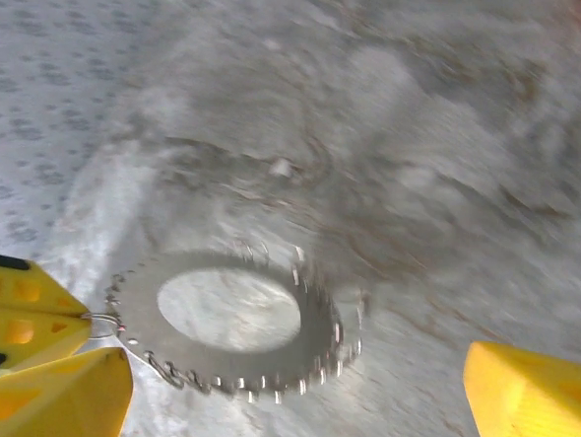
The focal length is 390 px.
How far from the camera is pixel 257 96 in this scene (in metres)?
0.421

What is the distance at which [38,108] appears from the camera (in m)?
0.703

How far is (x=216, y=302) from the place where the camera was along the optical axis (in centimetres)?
34.4

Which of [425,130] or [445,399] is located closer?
[445,399]

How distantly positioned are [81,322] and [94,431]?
0.111m

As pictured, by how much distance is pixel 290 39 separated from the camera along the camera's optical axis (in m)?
0.421

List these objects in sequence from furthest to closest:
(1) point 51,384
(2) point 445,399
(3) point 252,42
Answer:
(3) point 252,42
(2) point 445,399
(1) point 51,384

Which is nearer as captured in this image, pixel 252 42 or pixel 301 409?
pixel 301 409

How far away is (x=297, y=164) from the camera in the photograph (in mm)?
341

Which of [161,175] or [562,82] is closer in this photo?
[562,82]

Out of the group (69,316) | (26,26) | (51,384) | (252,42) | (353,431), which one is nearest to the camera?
(51,384)

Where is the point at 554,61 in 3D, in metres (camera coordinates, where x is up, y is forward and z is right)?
(0.094, 0.228, 0.160)

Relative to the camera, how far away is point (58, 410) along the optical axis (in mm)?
67

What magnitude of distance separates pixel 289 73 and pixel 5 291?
32.2 cm

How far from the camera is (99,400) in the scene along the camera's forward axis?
8.1 cm

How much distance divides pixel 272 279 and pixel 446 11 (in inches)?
9.88

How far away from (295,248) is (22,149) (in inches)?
25.14

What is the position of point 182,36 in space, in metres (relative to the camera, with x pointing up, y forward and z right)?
(0.302, 0.633, -0.178)

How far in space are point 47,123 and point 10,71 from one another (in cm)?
9.9

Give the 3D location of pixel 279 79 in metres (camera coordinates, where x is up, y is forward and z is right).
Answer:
(0.147, 0.407, -0.012)

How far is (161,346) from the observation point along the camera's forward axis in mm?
184

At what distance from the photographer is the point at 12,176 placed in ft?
2.244

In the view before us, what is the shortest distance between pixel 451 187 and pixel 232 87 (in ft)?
1.027
